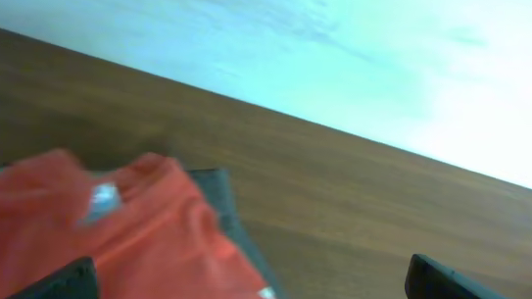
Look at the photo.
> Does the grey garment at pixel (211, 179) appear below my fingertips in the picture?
no
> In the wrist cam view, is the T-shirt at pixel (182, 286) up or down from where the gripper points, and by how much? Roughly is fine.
down: 62 mm
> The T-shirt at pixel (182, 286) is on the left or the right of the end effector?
left
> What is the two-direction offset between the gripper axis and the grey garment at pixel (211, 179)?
left: 34 mm and down: 53 mm
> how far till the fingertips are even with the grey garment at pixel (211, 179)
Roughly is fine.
150 mm
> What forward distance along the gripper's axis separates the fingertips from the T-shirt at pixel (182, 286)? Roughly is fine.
50 mm
